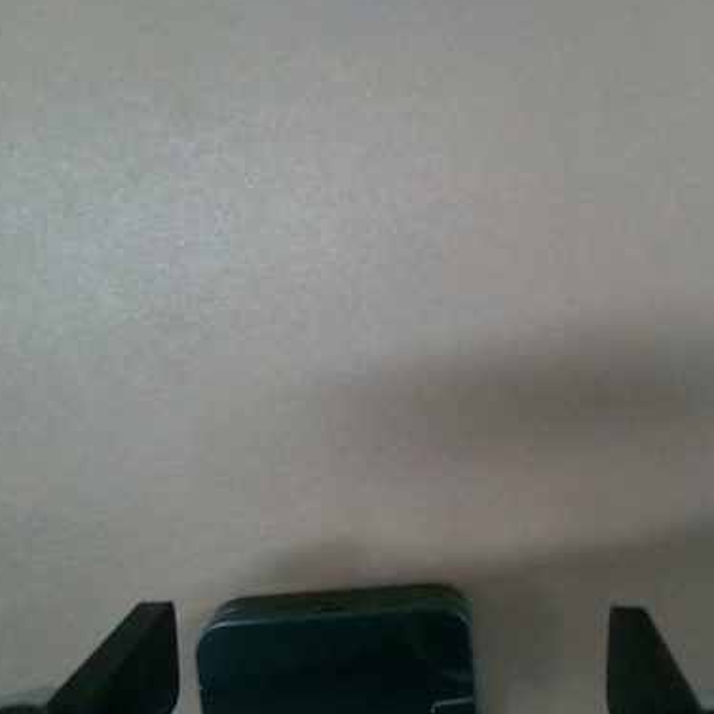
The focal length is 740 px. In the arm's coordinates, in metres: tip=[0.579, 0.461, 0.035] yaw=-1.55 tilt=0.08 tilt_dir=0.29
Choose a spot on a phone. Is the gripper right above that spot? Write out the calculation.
Phone: pixel (338, 697)
Going straight down, the gripper lands at: (409, 569)
Offset right in the picture: about -0.019 m
Offset up in the picture: about -0.030 m
Picture right, in the arm's axes = (cos(yaw), sin(yaw)) = (cos(-1.55), sin(-1.55)) = (0.021, -1.000)
Picture up, in the arm's axes = (-sin(yaw), cos(yaw)) = (1.000, 0.021)
Move = offset right * picture right + offset up * picture up = -0.019 * (0.021, -1.000) + (-0.030) * (1.000, 0.021) = (-0.030, 0.018) m
Target = tip + move = (0.579, 0.461) + (-0.030, 0.018) = (0.549, 0.479) m
Distance to move = sqrt((-0.030)^2 + 0.018^2) = 0.035 m
Lined up (within 0.02 m)? 0.035 >= 0.02, so no
